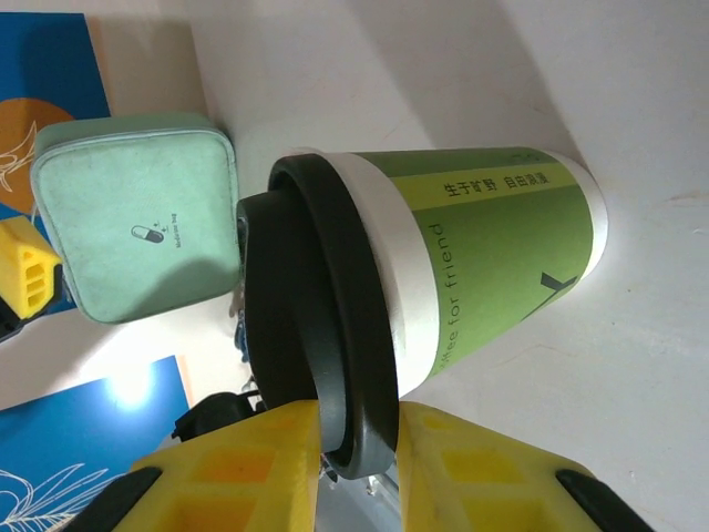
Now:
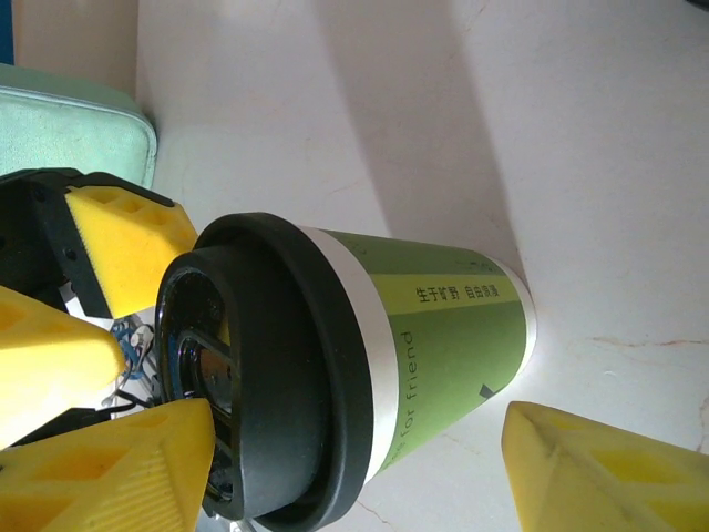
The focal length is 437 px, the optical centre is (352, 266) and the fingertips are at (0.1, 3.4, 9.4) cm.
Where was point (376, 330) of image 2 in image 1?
[396, 224]
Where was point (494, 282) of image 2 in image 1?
[542, 169]
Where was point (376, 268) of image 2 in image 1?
[398, 172]
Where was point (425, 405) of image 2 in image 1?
[472, 293]
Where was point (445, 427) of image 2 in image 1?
[514, 323]
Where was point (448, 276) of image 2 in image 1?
[482, 170]
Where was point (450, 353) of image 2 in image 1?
[491, 240]
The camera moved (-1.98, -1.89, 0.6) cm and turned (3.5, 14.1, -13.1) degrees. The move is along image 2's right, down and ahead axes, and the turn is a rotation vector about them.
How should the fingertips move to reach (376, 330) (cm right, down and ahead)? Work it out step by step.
Same point in image 1: (396, 224)
Lens distortion: small
Without the rotation = (396, 224) rotated by (-3.5, -14.1, 13.1) degrees = (294, 249)
Disparity in x = 294 - 376 = -82 px
Pixels from centre = 294 - 352 = -58 px
Depth = (focal length * move right - pixels from centre * move ahead) / disparity = (437 * (-1.98) - (-58) * 0.6) / (-82) = (-865.26 - (-34.8)) / (-82) = -830.46 / (-82) = 10.1 cm
Right of the camera = (x - centre x) * depth / focal length = (376 - 352) * 10.1 / 437 = 0.6 cm
Down from the camera = (y - centre y) * depth / focal length = (330 - 266) * 10.1 / 437 = 1.5 cm
Offset = (right, down, depth) - fingertips = (0.6, 1.5, 10.1) - (0.1, 3.4, 9.4) = (0.5, -1.9, 0.7) cm
If I closed now, would that point be between the fingertips? maybe
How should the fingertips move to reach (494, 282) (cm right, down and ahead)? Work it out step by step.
Same point in image 1: (542, 169)
Lens distortion: small
Without the rotation = (542, 169) rotated by (-3.5, -14.1, 13.1) degrees = (436, 233)
Disparity in x = 436 - 494 = -58 px
Pixels from centre = 436 - 352 = 84 px
Depth = (focal length * move right - pixels from centre * move ahead) / disparity = (437 * (-1.98) - 84 * 0.6) / (-58) = (-865.26 - 50.4) / (-58) = -915.66 / (-58) = 15.8 cm
Right of the camera = (x - centre x) * depth / focal length = (494 - 352) * 15.8 / 437 = 5.1 cm
Down from the camera = (y - centre y) * depth / focal length = (282 - 266) * 15.8 / 437 = 0.6 cm
Offset = (right, down, depth) - fingertips = (5.1, 0.6, 15.8) - (0.1, 3.4, 9.4) = (5.0, -2.8, 6.4) cm
If I closed now, would that point be between the fingertips? no
